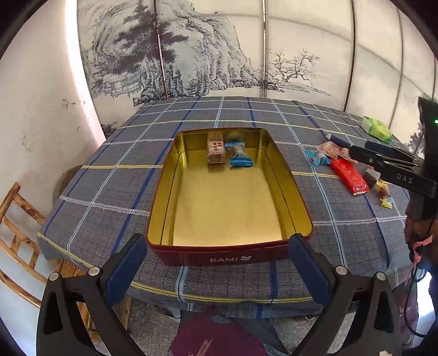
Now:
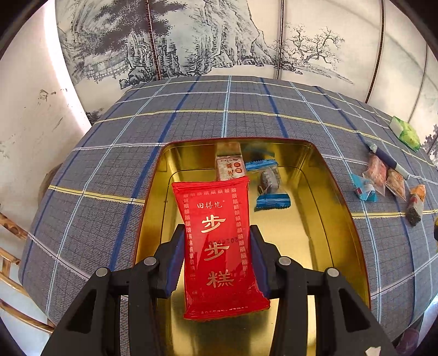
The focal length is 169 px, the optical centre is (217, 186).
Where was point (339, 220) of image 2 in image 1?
[280, 164]
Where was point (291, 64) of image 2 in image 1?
[274, 84]
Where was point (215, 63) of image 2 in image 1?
[212, 87]
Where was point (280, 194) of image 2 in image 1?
[244, 158]
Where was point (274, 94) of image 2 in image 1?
[255, 108]
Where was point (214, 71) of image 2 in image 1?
[211, 93]
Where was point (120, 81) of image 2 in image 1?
[134, 99]
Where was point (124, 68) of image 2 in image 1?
[138, 88]
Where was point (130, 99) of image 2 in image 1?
[146, 113]
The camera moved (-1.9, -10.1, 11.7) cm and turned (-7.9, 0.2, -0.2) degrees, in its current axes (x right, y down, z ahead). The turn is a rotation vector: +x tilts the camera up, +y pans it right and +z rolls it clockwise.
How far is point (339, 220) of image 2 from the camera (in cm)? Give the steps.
Same point in image 1: (280, 164)
Lens distortion: too large to triangulate
Depth ≈ 12.8 cm
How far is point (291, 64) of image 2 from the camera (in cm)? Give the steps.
Same point in image 1: (274, 84)
Lens distortion: too large to triangulate
Depth ≈ 51.3 cm
